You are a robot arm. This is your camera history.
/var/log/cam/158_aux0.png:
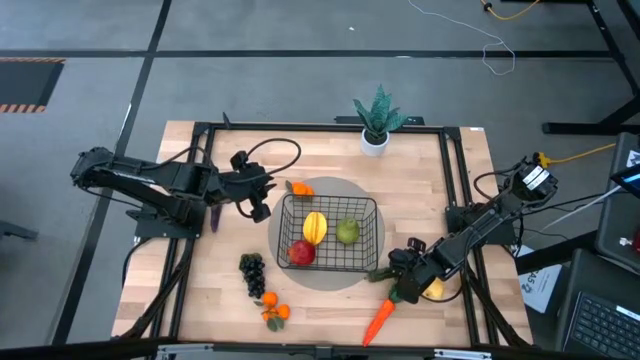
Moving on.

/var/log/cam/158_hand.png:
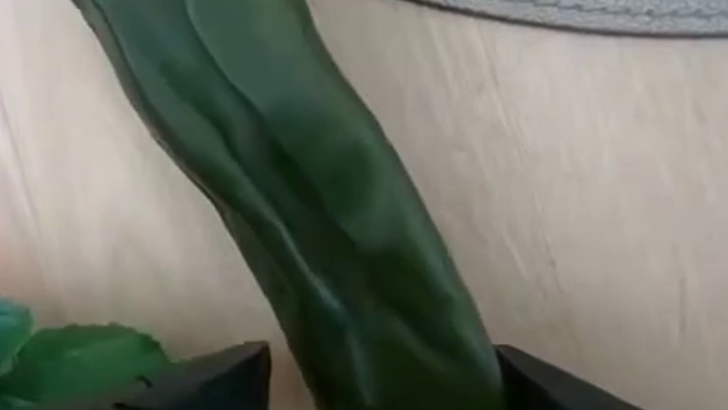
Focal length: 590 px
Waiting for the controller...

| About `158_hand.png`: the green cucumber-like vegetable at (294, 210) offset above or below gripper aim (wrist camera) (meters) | 0.029 up |
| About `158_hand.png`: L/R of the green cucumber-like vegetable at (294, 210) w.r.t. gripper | left |
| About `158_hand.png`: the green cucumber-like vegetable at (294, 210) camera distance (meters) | 0.101 |
